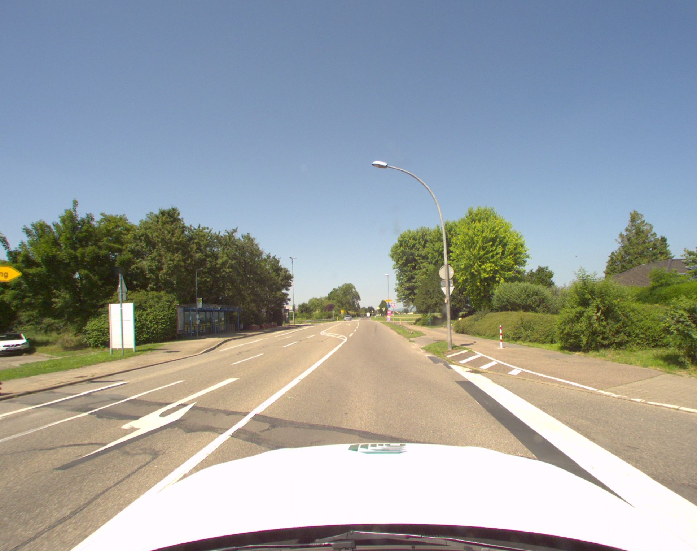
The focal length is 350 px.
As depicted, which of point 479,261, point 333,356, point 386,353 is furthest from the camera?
point 479,261

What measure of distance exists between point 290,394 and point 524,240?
118 feet

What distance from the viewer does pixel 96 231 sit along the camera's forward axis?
1123 inches

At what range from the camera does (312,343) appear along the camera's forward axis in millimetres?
18816

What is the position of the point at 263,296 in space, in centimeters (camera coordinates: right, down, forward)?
(-1222, 314, 5201)

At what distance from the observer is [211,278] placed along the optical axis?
33322 mm

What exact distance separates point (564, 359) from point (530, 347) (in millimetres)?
3650

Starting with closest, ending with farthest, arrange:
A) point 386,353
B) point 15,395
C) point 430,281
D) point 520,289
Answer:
point 15,395 < point 386,353 < point 520,289 < point 430,281

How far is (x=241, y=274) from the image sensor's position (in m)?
38.8

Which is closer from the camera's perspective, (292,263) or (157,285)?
(157,285)

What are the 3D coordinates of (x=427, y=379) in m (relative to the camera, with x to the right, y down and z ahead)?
(1.86, 2.39, 7.86)

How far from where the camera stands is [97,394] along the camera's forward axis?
25.6ft

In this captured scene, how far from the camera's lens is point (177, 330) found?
82.6 feet

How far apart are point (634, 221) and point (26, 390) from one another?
53.1 meters

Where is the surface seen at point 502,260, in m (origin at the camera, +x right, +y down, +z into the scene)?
(16.10, -1.51, 35.60)

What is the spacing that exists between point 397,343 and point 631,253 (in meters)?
38.2

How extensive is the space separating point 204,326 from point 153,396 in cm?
2974

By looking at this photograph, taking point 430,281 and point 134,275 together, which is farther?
point 430,281

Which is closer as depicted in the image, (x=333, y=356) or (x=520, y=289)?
(x=333, y=356)

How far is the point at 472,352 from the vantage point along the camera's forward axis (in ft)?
41.1

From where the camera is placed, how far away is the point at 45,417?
19.8ft

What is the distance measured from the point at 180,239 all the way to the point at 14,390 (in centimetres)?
1941

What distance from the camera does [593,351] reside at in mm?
10881
